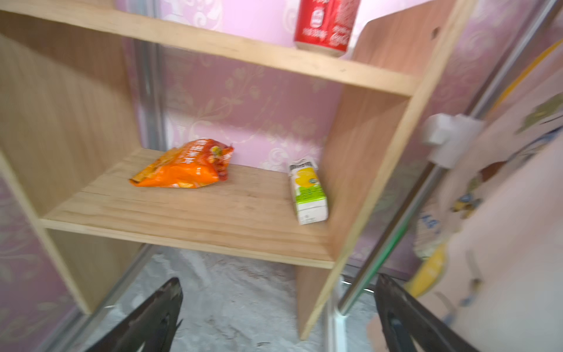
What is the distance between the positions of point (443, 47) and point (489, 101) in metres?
0.09

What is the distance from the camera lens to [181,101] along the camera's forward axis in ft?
1.43

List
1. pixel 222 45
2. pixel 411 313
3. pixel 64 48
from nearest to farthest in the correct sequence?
1. pixel 411 313
2. pixel 222 45
3. pixel 64 48

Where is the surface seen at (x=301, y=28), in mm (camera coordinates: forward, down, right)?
(215, -147, 24)

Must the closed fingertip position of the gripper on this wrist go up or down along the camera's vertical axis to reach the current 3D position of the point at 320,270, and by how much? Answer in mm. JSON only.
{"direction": "down", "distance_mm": 94}

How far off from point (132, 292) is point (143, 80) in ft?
1.25

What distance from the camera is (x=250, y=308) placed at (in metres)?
0.40

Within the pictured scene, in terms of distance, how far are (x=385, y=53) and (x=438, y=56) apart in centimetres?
7.9

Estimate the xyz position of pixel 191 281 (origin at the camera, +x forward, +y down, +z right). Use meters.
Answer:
(0.412, 0.213, -0.185)

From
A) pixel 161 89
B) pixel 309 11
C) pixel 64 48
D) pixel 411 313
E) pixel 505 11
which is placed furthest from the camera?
pixel 161 89

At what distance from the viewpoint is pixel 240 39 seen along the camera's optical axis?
0.483 feet

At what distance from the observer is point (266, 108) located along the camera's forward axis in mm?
419

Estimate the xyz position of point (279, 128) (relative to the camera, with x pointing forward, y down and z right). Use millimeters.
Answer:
(435, -92, 0)

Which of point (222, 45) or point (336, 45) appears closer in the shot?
point (222, 45)

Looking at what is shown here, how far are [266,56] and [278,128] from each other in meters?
0.28

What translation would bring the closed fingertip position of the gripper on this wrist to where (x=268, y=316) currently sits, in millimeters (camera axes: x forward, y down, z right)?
(298, 217, -21)

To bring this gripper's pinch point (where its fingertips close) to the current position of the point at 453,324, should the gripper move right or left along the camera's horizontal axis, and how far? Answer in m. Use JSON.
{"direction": "right", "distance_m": 0.134}

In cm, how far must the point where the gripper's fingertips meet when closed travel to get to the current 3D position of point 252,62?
14.3

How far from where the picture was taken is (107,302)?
36.0cm

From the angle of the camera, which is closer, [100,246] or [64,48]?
[64,48]

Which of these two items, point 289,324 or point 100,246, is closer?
point 100,246

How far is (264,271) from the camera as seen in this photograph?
0.47 metres

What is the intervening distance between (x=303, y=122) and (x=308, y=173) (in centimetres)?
13.1

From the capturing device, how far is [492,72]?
0.590 ft

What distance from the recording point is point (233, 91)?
16.21 inches

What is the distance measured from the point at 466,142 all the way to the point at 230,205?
0.994 feet

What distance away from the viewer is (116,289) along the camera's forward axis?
379 millimetres
